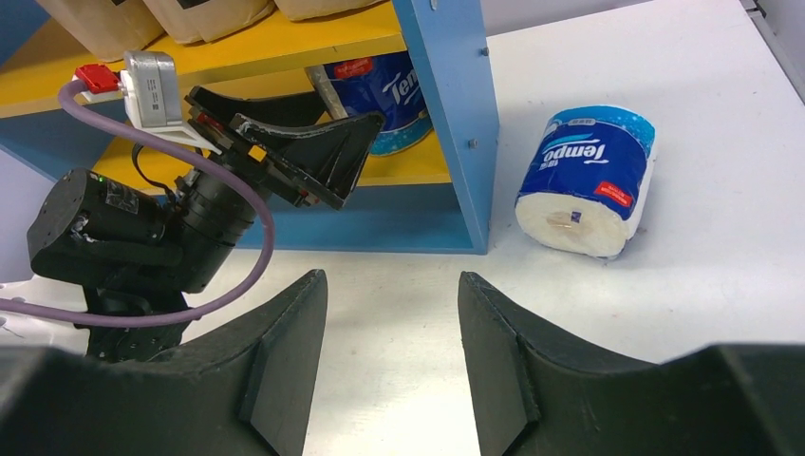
(1) Sorting the blue-and-white paper towel roll @ [588, 176] and the tan-wrapped roll @ [113, 26] by pixel x in descending order, which comes first, the blue-and-white paper towel roll @ [588, 176] or the tan-wrapped roll @ [113, 26]?
Options: the blue-and-white paper towel roll | the tan-wrapped roll
Solution: the blue-and-white paper towel roll
(2) Would sliding the blue-and-white paper towel roll @ [588, 176] rightward in the image start closing the horizontal gap to the tan-wrapped roll @ [113, 26]?
Options: no | yes
Solution: no
(3) Trimming the image upward from its lower edge, which of the tan-wrapped roll @ [113, 26] or the blue-and-white paper towel roll @ [588, 176] is the last to be trimmed off?
Options: the tan-wrapped roll | the blue-and-white paper towel roll
Solution: the tan-wrapped roll
